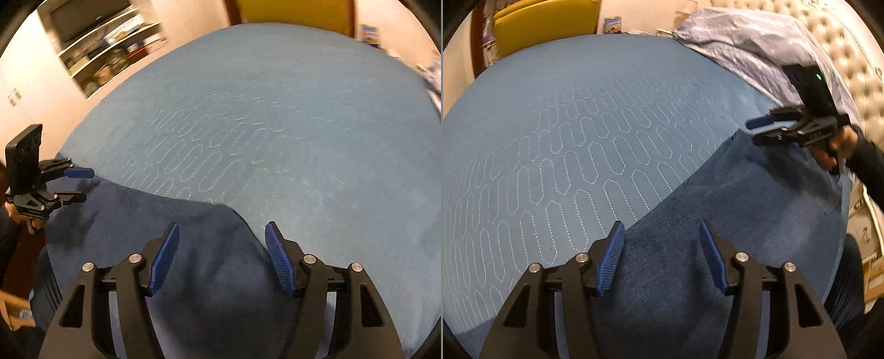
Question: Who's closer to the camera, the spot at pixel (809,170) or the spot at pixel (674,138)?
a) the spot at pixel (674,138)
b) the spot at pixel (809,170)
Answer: b)

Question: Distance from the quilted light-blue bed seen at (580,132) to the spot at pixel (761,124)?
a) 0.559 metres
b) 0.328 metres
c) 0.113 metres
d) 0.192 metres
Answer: b)

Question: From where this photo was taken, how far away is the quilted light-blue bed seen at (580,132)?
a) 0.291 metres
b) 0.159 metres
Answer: a)

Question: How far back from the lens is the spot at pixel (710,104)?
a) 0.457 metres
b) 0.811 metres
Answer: a)

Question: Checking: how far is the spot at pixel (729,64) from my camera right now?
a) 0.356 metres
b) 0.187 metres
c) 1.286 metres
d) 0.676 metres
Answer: d)

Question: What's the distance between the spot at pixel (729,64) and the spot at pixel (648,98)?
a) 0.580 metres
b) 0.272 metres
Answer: a)

